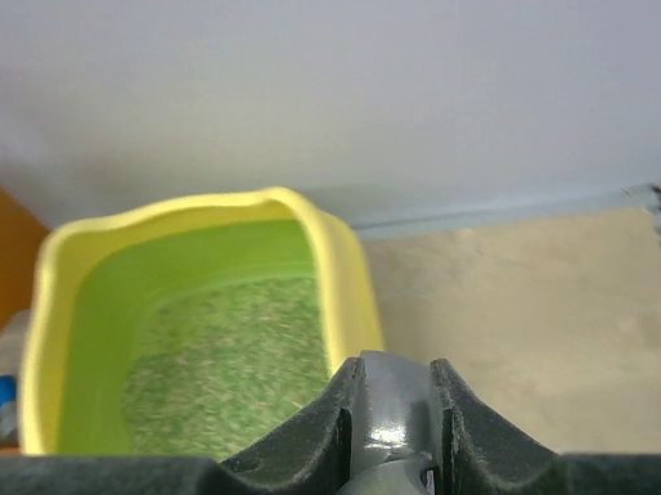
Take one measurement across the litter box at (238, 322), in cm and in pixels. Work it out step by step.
Actual span ≈ 27.0 cm
Endpoints: (27, 344), (376, 309)
Apparent span = √((376 - 27)² + (344 - 309)²) = 351 px
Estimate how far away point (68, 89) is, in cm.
39.2
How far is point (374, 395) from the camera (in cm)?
12.6
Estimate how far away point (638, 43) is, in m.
0.40
